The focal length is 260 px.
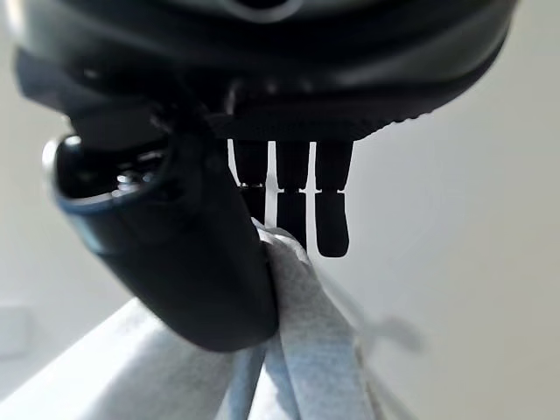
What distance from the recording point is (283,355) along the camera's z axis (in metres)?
0.080

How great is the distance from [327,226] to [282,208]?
29mm

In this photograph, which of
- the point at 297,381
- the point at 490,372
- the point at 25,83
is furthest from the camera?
the point at 490,372

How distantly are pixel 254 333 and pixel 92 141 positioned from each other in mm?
62

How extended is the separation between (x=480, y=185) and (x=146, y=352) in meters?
0.511

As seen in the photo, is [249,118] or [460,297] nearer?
[249,118]

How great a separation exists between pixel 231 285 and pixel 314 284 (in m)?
0.031

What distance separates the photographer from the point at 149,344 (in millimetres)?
77

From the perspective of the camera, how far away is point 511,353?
40.6 cm

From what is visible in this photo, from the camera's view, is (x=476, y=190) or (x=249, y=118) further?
(x=476, y=190)

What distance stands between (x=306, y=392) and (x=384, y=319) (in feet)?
1.409

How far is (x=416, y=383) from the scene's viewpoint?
1.409 feet

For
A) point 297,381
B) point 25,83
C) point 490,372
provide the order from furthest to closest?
1. point 490,372
2. point 297,381
3. point 25,83

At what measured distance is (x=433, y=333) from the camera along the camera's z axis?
1.413 feet

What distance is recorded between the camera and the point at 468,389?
0.413 metres

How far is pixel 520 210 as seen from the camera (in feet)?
1.345

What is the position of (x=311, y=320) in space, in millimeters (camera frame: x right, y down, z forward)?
(10, 31, 80)

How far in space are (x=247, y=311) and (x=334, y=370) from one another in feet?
0.096

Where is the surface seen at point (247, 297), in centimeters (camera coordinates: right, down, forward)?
(-0.9, 2.1, 7.2)

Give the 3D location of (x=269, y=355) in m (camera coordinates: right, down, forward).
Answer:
(-0.003, 0.043, 0.083)

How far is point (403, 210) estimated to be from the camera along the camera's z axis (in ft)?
1.481

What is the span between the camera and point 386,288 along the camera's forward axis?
1.478 ft

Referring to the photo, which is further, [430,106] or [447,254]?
[447,254]
